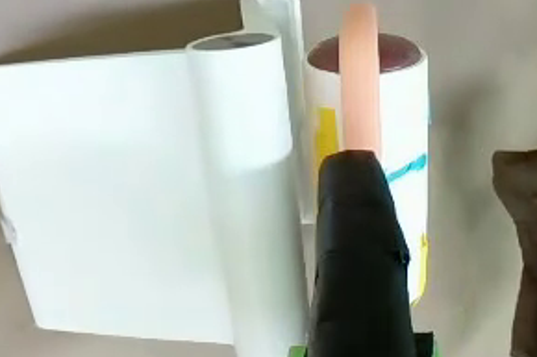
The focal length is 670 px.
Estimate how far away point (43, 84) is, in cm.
20.2
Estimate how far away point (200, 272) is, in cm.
21.3
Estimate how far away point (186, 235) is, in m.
0.209
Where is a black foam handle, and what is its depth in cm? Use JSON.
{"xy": [362, 320], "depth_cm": 12.2}
